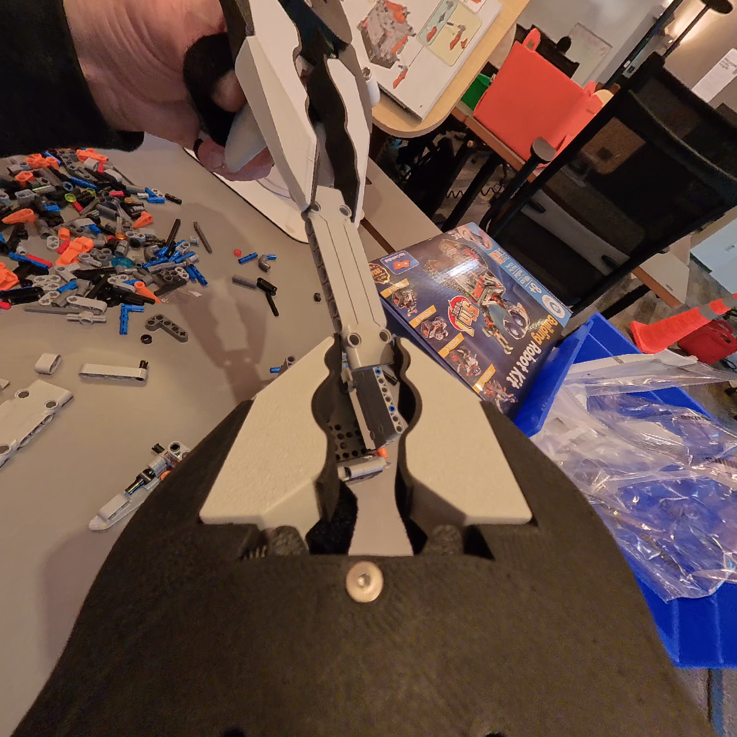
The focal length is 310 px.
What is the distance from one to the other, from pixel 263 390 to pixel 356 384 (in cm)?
17.4

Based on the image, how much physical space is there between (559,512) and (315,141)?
15.4 centimetres

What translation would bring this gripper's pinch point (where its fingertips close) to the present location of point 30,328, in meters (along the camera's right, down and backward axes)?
(-0.248, -0.014, -0.074)

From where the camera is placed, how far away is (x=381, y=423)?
0.24 meters

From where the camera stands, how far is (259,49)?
122 mm

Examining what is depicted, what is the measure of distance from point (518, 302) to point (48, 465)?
1.631 ft

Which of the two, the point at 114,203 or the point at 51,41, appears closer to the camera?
the point at 51,41

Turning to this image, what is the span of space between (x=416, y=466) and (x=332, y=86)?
191 millimetres

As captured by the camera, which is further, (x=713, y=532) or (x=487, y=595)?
(x=713, y=532)

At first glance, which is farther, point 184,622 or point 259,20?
point 259,20

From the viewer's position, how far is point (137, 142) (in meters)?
0.23

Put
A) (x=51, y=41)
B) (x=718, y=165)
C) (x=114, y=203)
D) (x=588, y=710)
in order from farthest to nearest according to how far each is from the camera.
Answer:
(x=718, y=165), (x=114, y=203), (x=51, y=41), (x=588, y=710)

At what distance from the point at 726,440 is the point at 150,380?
1.650 feet

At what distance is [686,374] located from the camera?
28.5 cm

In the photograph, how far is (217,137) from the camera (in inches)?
6.33

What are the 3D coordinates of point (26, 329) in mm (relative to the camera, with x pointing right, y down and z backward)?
(-248, -28, -225)

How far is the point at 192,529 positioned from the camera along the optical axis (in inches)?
2.37

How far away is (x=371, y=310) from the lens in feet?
0.45

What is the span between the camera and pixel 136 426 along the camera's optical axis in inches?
8.70

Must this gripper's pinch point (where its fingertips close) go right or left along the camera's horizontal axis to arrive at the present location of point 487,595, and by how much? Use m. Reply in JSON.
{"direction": "right", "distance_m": 0.018}

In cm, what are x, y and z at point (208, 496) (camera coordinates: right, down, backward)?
(-3.4, 2.7, -6.6)

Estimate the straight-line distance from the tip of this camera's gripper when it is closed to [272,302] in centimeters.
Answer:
20.7

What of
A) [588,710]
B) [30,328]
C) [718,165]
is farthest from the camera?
[718,165]

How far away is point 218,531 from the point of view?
0.06 m

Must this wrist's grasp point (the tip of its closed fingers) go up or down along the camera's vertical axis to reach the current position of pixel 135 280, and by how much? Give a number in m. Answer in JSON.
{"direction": "up", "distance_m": 0.063}

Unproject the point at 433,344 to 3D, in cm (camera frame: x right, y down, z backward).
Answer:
(6.5, -2.4, -31.1)

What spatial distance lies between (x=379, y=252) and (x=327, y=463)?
0.44m
